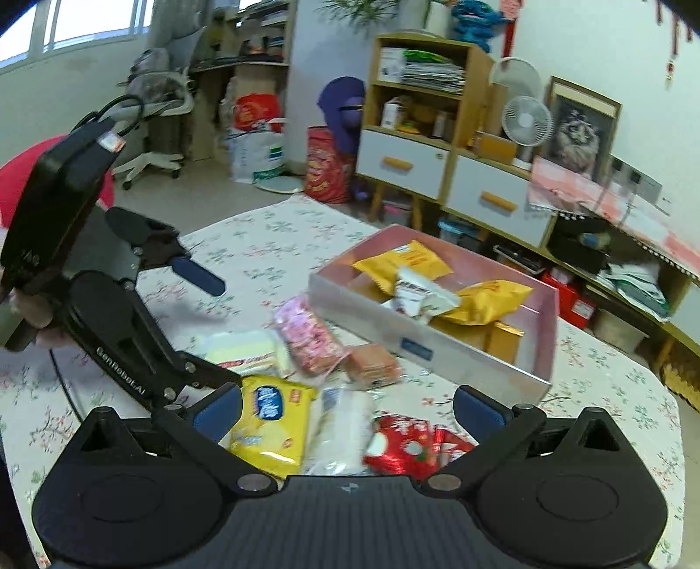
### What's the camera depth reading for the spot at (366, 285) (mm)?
402 millimeters

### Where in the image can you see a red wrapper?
(411, 446)

